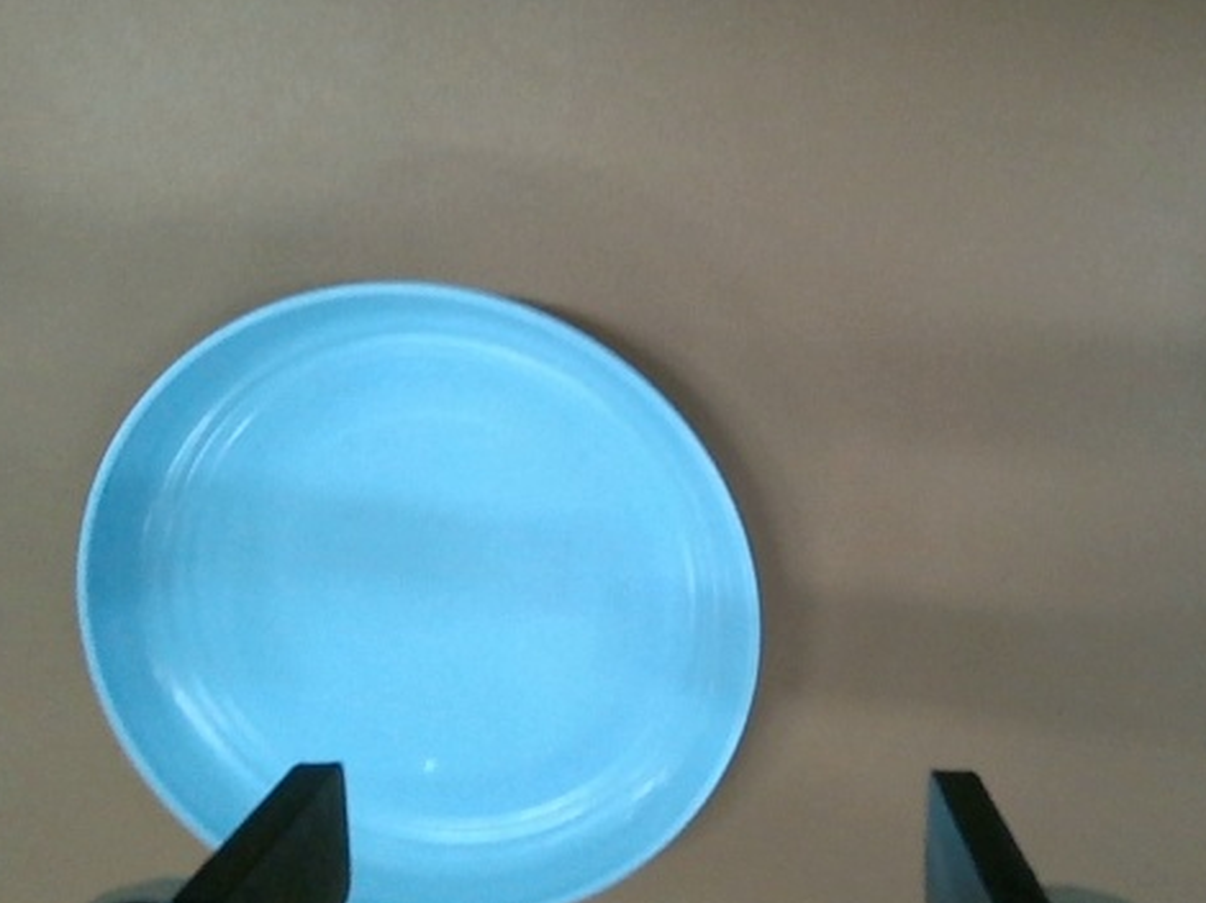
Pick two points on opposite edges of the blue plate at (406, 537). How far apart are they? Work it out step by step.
Actual size: about 20.1 cm
Opposite edges: (111, 445), (731, 754)
Size in the image = sqrt((731 - 111)^2 + (754 - 445)^2) = 693 px
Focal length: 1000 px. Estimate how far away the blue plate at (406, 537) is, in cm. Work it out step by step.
Depth = focal length * actual size / size in the image = 1000 * 20.1 / 693 = 29.0 cm
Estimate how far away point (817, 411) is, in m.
0.295
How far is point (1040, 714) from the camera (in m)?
0.311
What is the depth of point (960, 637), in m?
0.307
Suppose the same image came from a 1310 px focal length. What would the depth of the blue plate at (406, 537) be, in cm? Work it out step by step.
Depth = focal length * actual size / size in the image = 1310 * 20.1 / 693 = 38.0 cm
